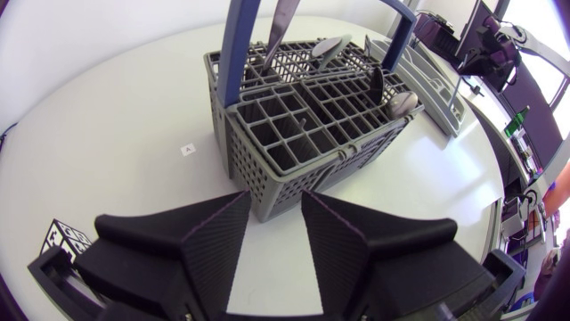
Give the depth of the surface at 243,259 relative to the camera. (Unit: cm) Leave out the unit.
18.3

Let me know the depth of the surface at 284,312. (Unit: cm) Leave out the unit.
15.4

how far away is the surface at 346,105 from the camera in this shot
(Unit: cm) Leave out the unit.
16.5

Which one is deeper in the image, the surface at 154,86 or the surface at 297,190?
surface at 154,86

